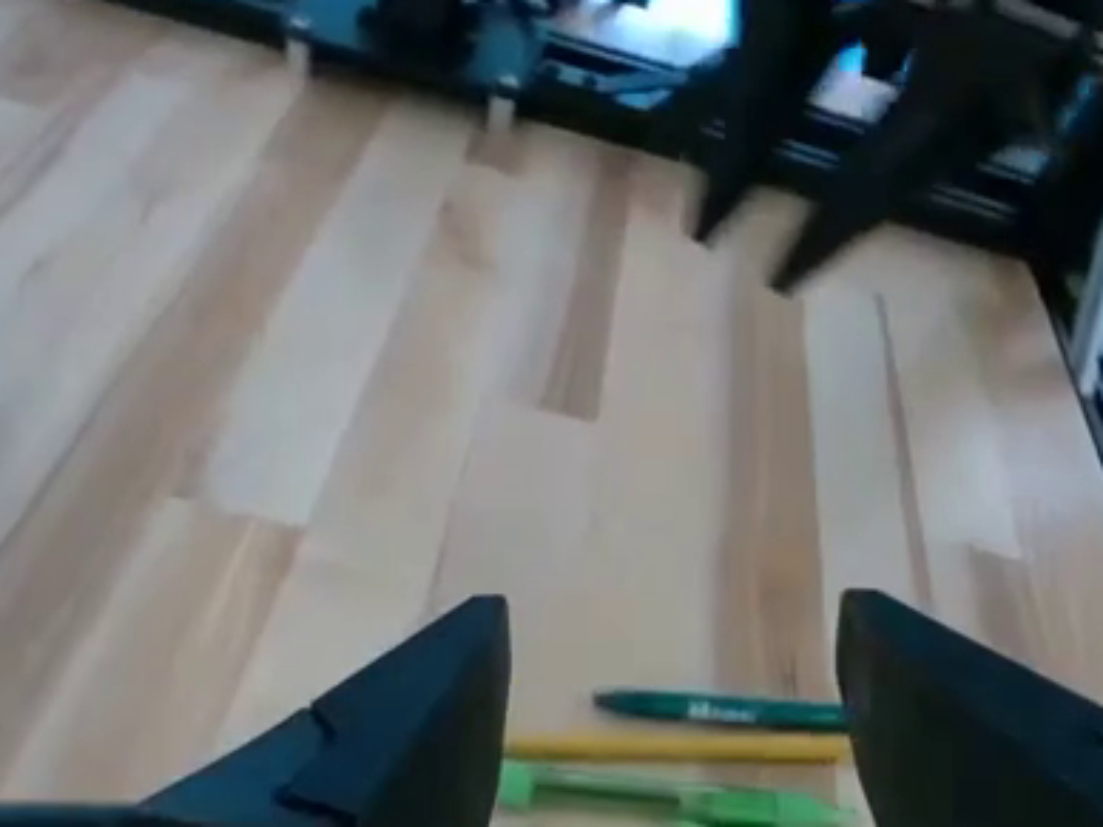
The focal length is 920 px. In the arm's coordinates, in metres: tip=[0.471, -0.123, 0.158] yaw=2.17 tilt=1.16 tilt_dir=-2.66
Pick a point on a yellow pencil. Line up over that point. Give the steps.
Yellow pencil: at (623, 748)
Spot straight below the gripper: below the image
Error right in the image ≈ 0.038 m
Error up in the image ≈ 0.072 m
Image right, in the arm's axes = (cos(yaw), sin(yaw)) = (cos(2.17), sin(2.17)) = (-0.564, 0.826)
Image up, in the arm's axes = (-sin(yaw), cos(yaw)) = (-0.826, -0.564)
Move = error right · image right + error up · image up = 0.038 · (-0.564, 0.826) + 0.072 · (-0.826, -0.564) = (-0.081, -0.009) m
New position = tip + move = (0.471, -0.123) + (-0.081, -0.009) = (0.390, -0.132) m
Length of the move = √((-0.081)² + (-0.009)²) = 0.081 m
Lined up before moving (within 0.02 m)? 0.081 ≥ 0.02, so no
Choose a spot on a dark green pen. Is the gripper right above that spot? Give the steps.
Dark green pen: at (749, 711)
Spot straight below the gripper: below the image
Error right in the image ≈ 0.077 m
Error up in the image ≈ 0.088 m
Image right, in the arm's axes = (cos(yaw), sin(yaw)) = (cos(2.17), sin(2.17)) = (-0.564, 0.826)
Image up, in the arm's axes = (-sin(yaw), cos(yaw)) = (-0.826, -0.564)
Move = error right · image right + error up · image up = 0.077 · (-0.564, 0.826) + 0.088 · (-0.826, -0.564) = (-0.116, 0.014) m
New position = tip + move = (0.471, -0.123) + (-0.116, 0.014) = (0.355, -0.109) m
Length of the move = √((-0.116)² + 0.014²) = 0.117 m
Lined up (within 0.02 m)? 0.117 ≥ 0.02, so no
